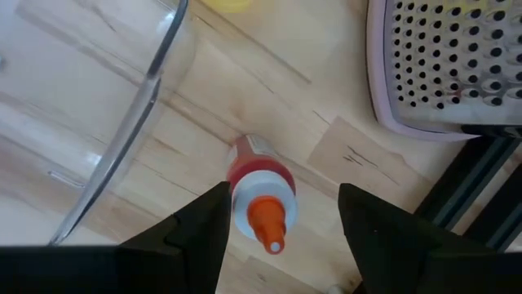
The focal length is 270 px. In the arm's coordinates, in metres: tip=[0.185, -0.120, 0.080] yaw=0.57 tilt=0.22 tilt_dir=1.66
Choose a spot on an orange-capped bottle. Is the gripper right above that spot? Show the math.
Orange-capped bottle: pixel (260, 193)
Going straight down, the gripper lands at: (287, 193)
Offset right in the picture ≈ -0.011 m
Offset up in the picture ≈ 0.000 m
Picture right, in the arm's axes = (cos(yaw), sin(yaw)) = (cos(0.57), sin(0.57)) = (0.842, 0.540)
Picture up, in the arm's axes = (-sin(yaw), cos(yaw)) = (-0.540, 0.842)
Move = offset right × picture right + offset up × picture up = -0.011 × (0.842, 0.540) + 0.000 × (-0.540, 0.842) = (-0.009, -0.006) m
New position = tip + move = (0.185, -0.120) + (-0.009, -0.006) = (0.176, -0.126) m
Length of the move = √((-0.009)² + (-0.006)²) = 0.011 m
Lined up (within 0.02 m)? 0.011 < 0.02, so yes
